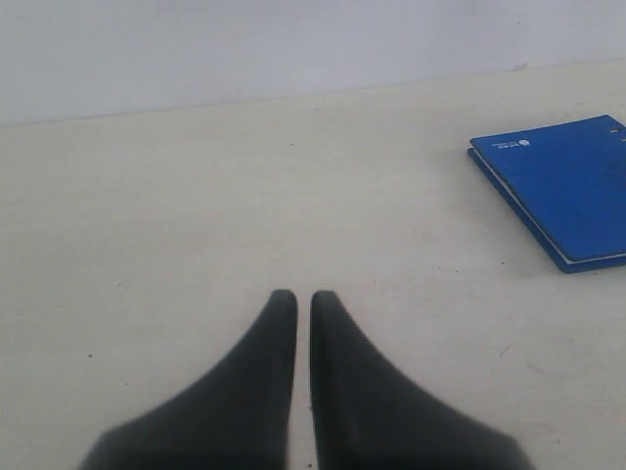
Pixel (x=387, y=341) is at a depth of 30.1 centimetres.
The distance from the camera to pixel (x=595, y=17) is 63.6 centimetres.
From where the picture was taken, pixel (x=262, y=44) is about 59.4 centimetres away.
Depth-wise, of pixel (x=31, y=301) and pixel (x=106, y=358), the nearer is pixel (x=106, y=358).
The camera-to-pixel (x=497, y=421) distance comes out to 25.7 centimetres.
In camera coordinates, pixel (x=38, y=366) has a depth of 30.2 centimetres.
